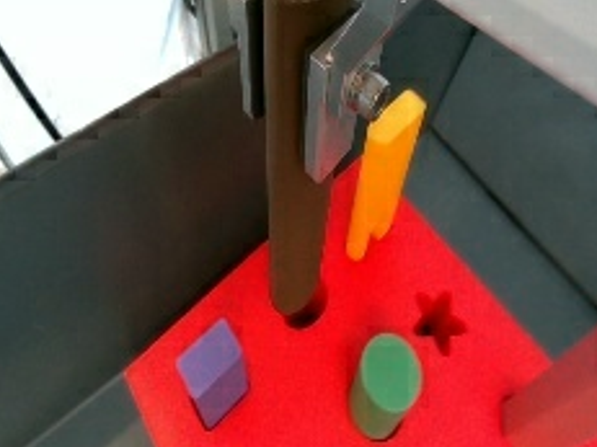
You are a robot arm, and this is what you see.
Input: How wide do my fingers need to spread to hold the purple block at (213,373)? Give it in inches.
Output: 1.3 inches or so.
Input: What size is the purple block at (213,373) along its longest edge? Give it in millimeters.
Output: 46 millimeters.
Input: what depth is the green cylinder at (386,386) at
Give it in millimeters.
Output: That's 215 millimeters.
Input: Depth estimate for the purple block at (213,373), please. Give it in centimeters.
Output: It's about 21.9 centimeters away.
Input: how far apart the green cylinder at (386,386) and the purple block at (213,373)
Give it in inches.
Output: Close to 3.7 inches.
